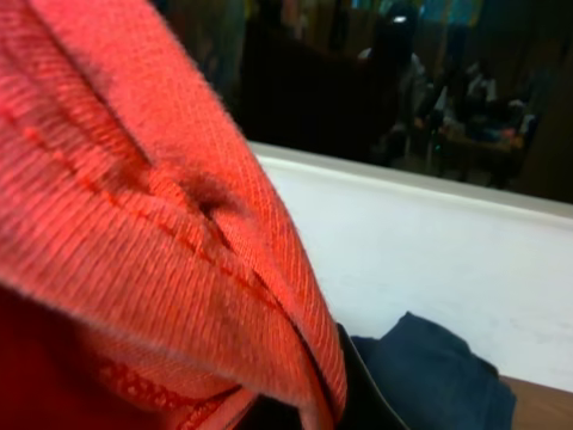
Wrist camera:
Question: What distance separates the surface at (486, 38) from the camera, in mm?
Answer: 558mm

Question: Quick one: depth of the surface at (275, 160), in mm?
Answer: 702mm

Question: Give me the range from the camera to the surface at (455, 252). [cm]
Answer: 68.0cm

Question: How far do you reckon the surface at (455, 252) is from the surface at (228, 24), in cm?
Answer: 56.1cm

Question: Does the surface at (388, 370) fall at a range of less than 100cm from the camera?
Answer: Yep

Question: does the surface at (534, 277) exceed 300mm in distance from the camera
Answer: Yep

